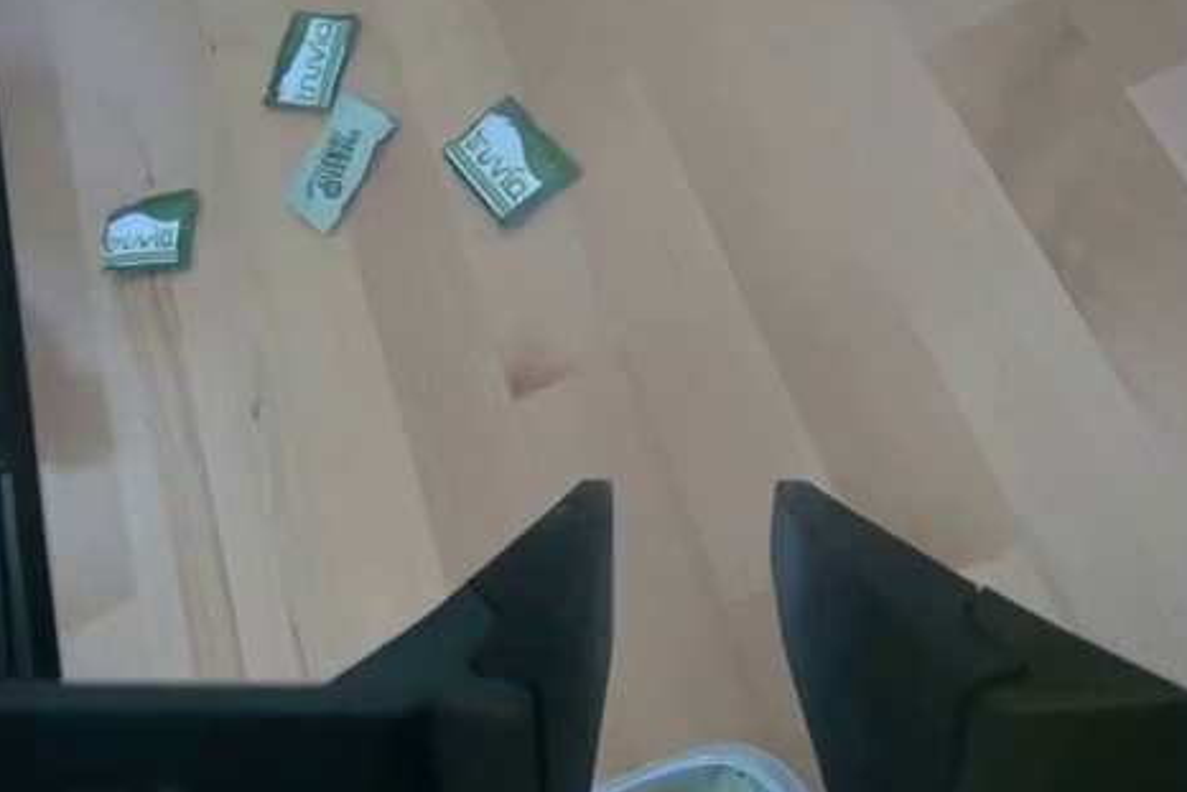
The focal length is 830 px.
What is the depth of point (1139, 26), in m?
0.276
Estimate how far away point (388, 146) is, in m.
0.363
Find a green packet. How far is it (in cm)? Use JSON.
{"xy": [513, 164], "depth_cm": 33.9}
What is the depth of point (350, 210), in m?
0.361
